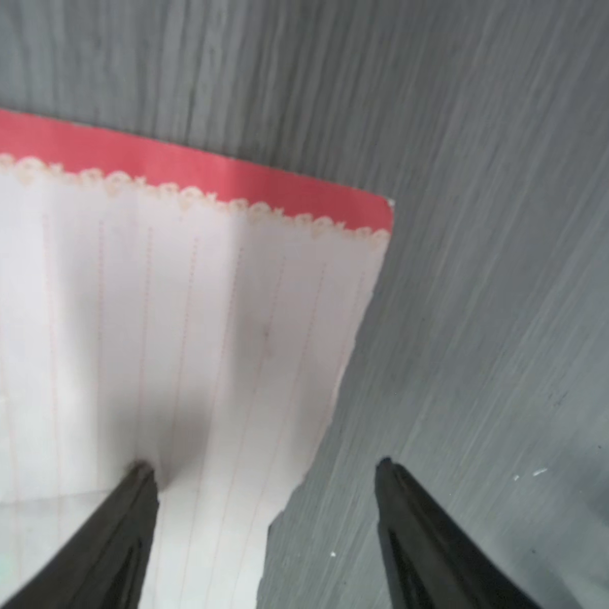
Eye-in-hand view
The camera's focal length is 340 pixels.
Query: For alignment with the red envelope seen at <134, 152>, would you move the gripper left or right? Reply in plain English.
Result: To center on the red envelope seen at <134, 152>, the arm must translate left.
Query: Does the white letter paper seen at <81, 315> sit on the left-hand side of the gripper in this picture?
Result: Yes
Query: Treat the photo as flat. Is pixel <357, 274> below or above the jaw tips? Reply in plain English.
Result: In the photo, pixel <357, 274> is above the jaw tips.
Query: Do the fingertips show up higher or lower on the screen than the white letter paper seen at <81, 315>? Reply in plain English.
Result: In the image, the fingertips appear lower than the white letter paper seen at <81, 315>.
